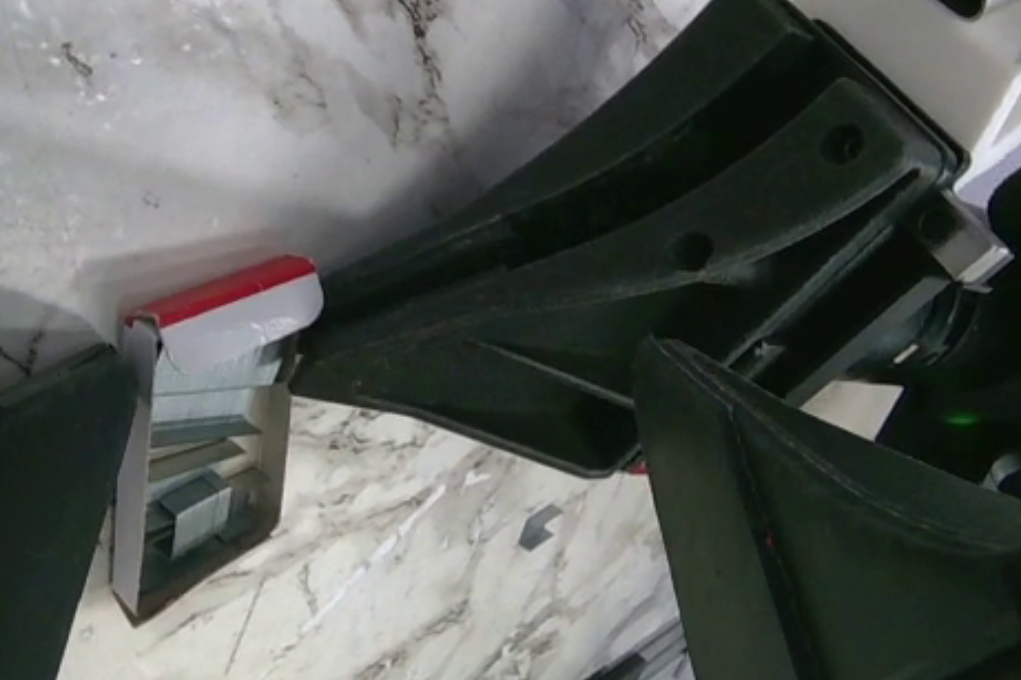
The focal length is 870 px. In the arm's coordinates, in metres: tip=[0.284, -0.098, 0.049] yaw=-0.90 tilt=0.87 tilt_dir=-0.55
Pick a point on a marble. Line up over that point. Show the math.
Marble: at (100, 7)
Spot straight below the gripper: (238, 272)
Offset right in the picture ≈ -0.017 m
Offset up in the picture ≈ 0.058 m
Picture right, in the arm's axes = (cos(yaw), sin(yaw)) = (cos(-0.90), sin(-0.90)) = (0.622, -0.783)
Picture up, in the arm's axes = (-sin(yaw), cos(yaw)) = (0.783, 0.622)
Move = offset right × picture right + offset up × picture up = -0.017 × (0.622, -0.783) + 0.058 × (0.783, 0.622) = (0.035, 0.049) m
Goal = tip + move = (0.284, -0.098) + (0.035, 0.049) = (0.319, -0.049) m
Length of the move = √(0.035² + 0.049²) = 0.060 m
Lined up already (within 0.02 m)? 0.060 ≥ 0.02, so no
